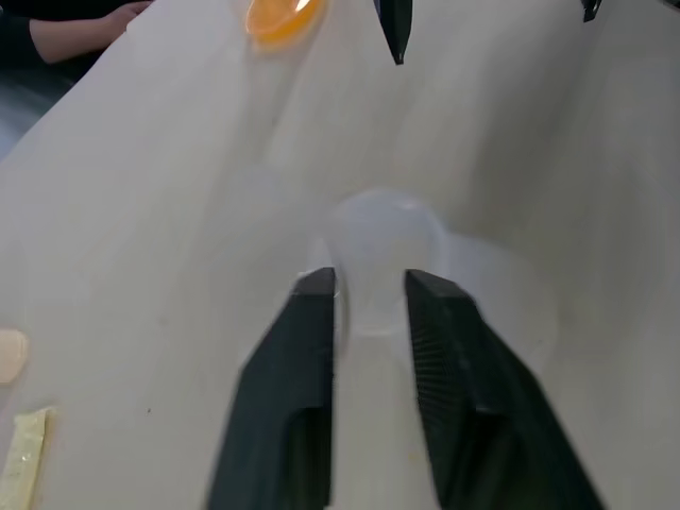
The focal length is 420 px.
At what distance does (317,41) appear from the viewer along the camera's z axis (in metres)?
0.42

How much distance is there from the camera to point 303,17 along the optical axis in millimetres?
438

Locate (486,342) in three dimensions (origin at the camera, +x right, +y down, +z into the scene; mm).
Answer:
(24, 14, 69)

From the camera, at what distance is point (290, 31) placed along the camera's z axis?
17.36 inches

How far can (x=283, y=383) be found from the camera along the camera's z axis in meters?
0.06

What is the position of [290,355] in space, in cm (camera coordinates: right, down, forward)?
(-0.8, 1.6, 6.6)

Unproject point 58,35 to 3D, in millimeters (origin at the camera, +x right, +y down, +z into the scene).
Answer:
(-613, -483, 905)

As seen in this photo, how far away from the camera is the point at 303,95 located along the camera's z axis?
1.302ft

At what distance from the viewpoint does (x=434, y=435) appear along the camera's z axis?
7.4 cm

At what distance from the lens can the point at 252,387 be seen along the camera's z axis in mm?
63

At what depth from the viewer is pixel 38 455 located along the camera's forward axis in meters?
0.32

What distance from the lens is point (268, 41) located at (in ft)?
1.49
